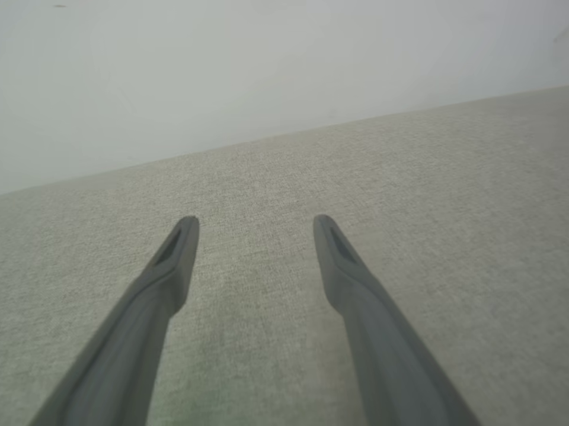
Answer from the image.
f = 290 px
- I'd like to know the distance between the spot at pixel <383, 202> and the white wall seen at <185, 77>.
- 277 mm
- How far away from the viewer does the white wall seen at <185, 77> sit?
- 337 mm
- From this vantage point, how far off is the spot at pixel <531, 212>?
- 187 mm
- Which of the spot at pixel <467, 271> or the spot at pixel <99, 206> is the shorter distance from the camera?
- the spot at pixel <467, 271>
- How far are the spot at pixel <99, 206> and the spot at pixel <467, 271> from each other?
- 283 mm
